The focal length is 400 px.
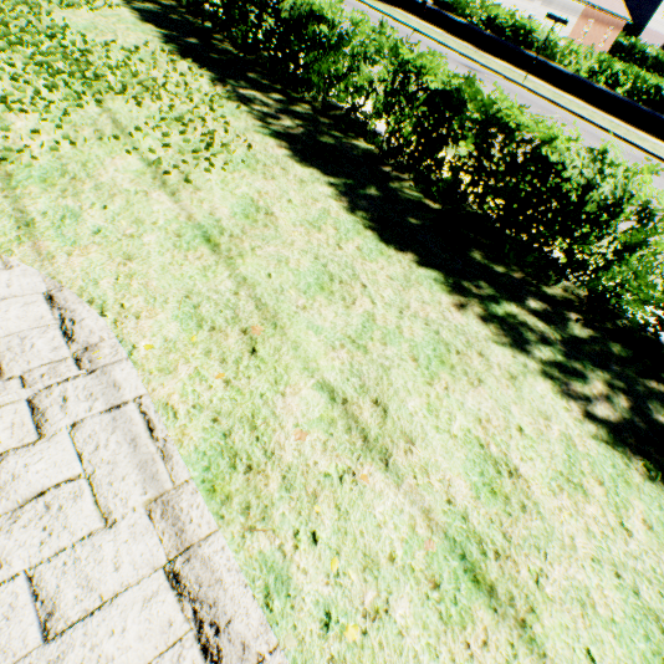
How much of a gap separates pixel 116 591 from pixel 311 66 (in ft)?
27.6

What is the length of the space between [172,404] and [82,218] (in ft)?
8.20

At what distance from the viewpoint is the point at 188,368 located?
3367mm

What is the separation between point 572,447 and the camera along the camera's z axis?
3872 millimetres

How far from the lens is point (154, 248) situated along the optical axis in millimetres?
4186

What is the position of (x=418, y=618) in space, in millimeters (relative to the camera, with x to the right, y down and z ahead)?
(550, 1804, 2633)

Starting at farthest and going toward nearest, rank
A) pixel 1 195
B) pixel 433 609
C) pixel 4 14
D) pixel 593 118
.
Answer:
1. pixel 593 118
2. pixel 4 14
3. pixel 1 195
4. pixel 433 609

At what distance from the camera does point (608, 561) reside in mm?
3205

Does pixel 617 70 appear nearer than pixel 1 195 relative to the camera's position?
No

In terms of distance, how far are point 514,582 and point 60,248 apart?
4790 millimetres

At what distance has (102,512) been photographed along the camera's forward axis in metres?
2.57

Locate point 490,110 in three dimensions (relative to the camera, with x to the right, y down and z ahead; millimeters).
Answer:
(2155, -3029, 5169)

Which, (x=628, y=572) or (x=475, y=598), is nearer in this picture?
(x=475, y=598)

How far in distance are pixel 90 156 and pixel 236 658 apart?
5428 mm

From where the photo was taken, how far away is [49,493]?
2.56 meters

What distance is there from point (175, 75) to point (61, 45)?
186cm

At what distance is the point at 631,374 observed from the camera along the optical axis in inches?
191

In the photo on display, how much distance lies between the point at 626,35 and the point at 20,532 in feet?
197

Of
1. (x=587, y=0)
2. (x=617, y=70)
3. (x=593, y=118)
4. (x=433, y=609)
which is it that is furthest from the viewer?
(x=587, y=0)

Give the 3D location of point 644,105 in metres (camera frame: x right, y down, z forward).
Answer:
(13.48, -9.81, 16.21)

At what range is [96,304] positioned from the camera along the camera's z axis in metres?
3.55

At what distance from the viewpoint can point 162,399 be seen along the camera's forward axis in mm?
3137

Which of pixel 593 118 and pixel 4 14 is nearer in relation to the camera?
pixel 4 14
